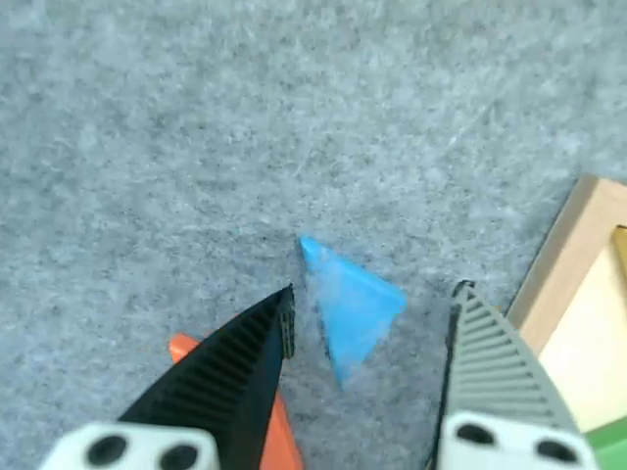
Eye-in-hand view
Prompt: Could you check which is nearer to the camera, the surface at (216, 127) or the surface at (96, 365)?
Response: The surface at (216, 127)

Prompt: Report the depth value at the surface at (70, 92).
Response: About 4.5 inches

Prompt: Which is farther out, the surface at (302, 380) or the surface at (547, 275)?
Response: The surface at (302, 380)

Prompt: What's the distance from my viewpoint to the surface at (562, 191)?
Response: About 4.8 inches

